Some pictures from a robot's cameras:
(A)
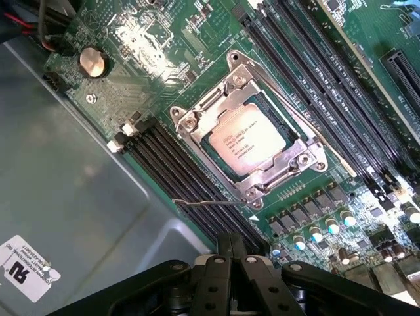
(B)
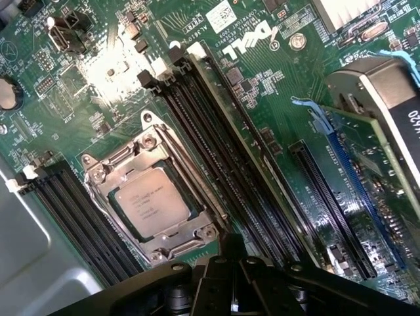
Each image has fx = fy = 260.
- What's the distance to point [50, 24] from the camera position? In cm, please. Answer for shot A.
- 18 cm
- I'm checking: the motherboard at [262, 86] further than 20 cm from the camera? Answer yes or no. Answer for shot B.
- no
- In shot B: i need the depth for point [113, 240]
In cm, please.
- 19 cm
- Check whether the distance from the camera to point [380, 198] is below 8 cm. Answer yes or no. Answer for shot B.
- no
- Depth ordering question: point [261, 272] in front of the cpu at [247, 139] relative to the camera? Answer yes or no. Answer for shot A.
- yes
